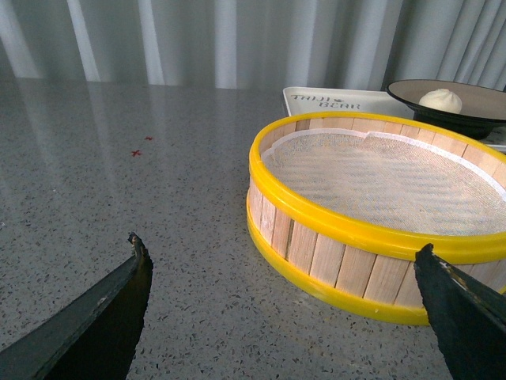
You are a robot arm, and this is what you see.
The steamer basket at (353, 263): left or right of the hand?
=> right
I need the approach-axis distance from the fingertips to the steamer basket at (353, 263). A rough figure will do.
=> around 7 cm
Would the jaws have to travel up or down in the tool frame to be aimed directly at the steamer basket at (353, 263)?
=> down
